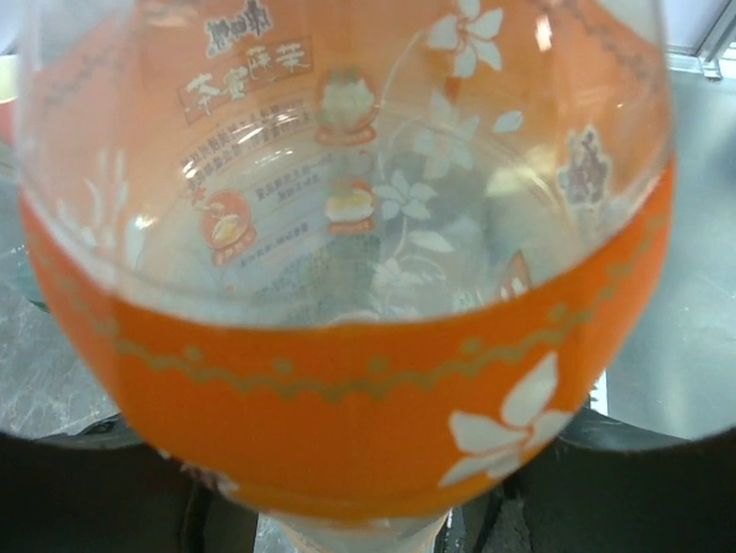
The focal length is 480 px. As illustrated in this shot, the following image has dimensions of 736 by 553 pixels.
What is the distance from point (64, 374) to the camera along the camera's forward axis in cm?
43.6

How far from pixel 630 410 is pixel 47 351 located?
21.33 inches

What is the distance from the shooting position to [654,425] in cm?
41.4

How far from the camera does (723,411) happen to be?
0.42m

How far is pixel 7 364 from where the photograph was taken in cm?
44.1

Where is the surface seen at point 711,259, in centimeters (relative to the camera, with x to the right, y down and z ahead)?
(36.9, -1.8, 50.7)

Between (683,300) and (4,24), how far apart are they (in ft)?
3.27

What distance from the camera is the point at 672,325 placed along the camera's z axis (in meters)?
0.47

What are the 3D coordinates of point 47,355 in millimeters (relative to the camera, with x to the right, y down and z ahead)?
(-303, 75, 446)

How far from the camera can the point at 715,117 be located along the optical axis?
0.63 metres

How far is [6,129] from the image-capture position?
1.650 ft

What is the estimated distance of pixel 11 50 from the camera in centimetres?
73.8

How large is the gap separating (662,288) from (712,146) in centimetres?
24.9

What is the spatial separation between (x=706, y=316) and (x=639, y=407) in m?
0.13

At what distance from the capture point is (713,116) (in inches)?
24.82

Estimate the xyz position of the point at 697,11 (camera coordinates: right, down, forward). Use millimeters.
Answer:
(456, -366, 651)
